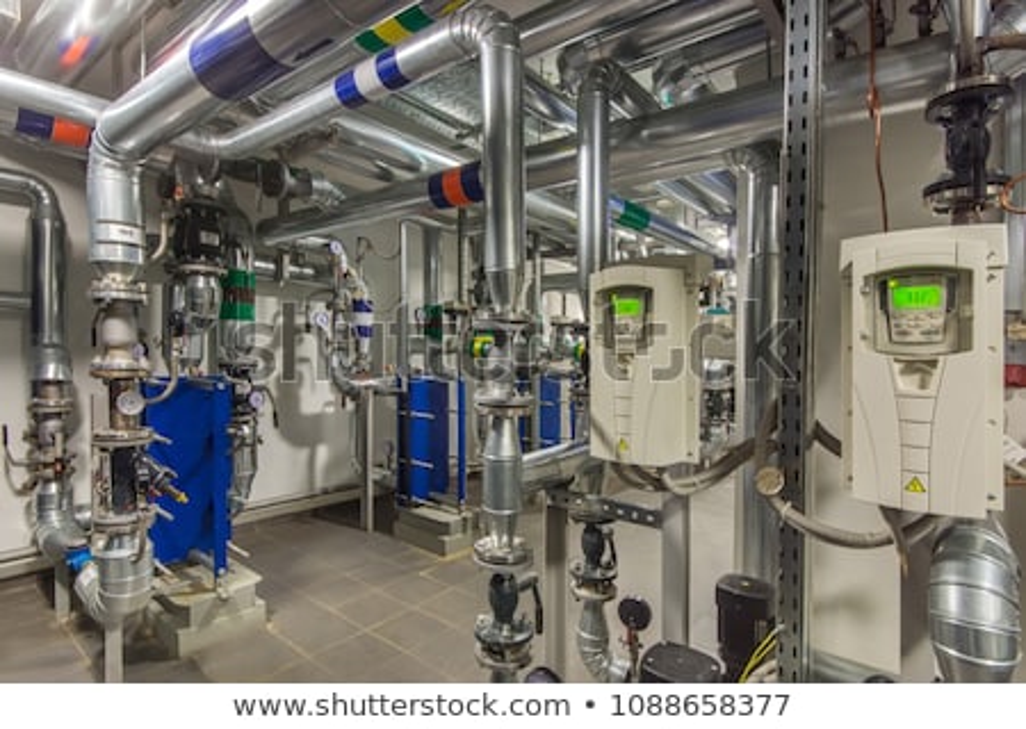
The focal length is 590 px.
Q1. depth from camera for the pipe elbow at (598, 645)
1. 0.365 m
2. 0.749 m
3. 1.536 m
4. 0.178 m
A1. 3. 1.536 m

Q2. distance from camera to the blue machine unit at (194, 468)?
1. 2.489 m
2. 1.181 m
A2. 1. 2.489 m

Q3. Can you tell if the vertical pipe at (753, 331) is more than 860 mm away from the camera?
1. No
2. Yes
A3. 2. Yes

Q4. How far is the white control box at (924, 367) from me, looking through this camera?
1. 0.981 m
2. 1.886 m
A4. 1. 0.981 m

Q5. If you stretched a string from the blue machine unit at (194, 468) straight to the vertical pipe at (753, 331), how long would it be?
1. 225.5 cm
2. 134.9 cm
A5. 1. 225.5 cm

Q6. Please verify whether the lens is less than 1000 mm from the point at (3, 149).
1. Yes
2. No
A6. 2. No

